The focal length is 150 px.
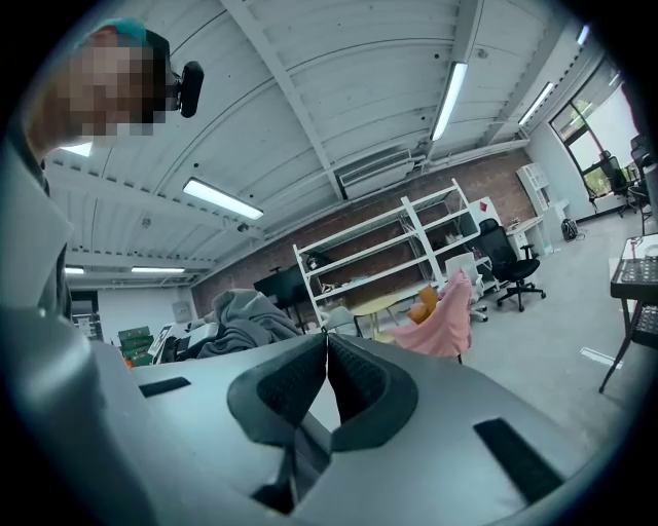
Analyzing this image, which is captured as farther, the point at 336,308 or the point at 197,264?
the point at 197,264

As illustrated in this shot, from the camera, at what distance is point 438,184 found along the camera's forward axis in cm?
274.4

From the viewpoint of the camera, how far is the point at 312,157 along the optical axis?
2019mm

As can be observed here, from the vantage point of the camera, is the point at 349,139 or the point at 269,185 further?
the point at 269,185

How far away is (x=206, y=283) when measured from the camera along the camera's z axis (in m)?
4.220

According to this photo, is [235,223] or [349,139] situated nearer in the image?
[349,139]

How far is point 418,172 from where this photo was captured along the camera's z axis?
277.2 cm

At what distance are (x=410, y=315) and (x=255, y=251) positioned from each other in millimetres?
3706

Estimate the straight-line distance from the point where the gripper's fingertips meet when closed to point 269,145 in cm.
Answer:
220.2

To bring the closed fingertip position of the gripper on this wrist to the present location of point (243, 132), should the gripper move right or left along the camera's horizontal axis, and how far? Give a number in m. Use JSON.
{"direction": "left", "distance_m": 0.924}

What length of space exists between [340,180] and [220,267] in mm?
4002

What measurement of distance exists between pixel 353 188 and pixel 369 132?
1013 millimetres

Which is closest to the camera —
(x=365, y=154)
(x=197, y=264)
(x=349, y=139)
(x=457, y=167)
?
(x=349, y=139)

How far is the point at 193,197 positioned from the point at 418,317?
3112mm

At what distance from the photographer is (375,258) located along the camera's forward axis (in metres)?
3.036

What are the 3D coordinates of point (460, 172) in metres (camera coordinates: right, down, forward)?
(2.966, -2.026, 2.616)

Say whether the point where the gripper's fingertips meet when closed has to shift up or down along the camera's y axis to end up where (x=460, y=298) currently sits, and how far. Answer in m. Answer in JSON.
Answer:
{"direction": "down", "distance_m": 0.205}

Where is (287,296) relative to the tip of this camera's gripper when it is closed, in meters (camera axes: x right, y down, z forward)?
(-0.834, 0.654, 2.904)

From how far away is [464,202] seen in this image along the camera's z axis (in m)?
2.105

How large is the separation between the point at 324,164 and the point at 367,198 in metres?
1.395

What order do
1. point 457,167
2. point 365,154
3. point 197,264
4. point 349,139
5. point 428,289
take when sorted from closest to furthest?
point 428,289, point 349,139, point 365,154, point 457,167, point 197,264

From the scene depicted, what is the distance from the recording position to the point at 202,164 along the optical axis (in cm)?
137.4

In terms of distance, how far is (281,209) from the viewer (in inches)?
121.33

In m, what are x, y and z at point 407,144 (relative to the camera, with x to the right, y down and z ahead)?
(1.393, -2.083, 2.208)

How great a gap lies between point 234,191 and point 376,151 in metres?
2.309

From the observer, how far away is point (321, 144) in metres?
1.683

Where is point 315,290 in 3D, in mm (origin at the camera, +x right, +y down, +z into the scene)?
(-282, 577, 3033)
